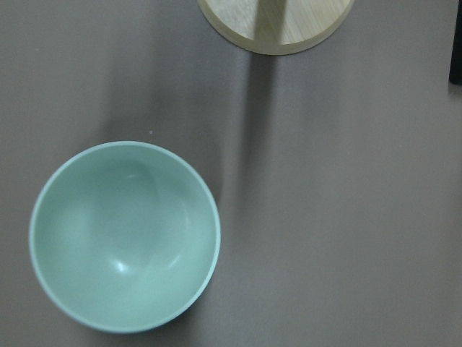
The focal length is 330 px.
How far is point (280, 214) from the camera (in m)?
0.30
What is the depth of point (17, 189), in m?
0.29
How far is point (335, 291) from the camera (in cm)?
29.8
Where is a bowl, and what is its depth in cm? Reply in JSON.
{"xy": [124, 231], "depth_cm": 29.2}
